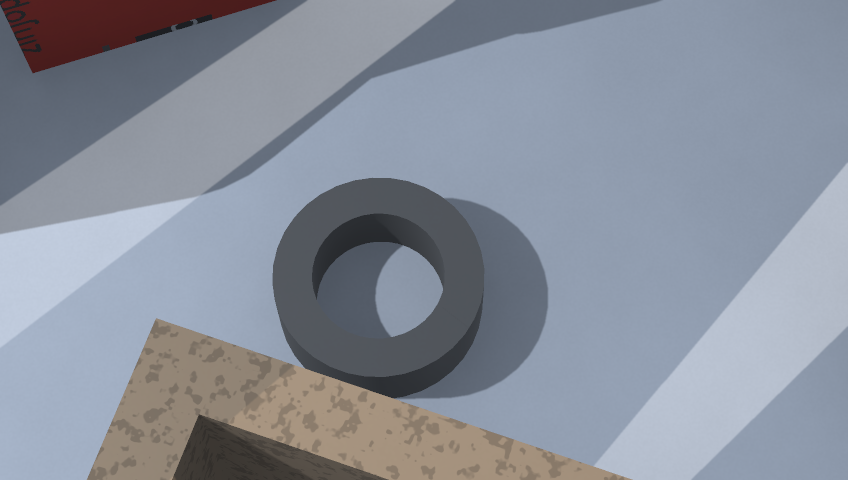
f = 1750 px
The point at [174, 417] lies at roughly 305 millimeters from the camera.
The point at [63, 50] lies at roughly 456 millimeters from the camera.
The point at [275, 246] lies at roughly 445 millimeters from the camera.
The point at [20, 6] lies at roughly 431 millimeters from the camera.
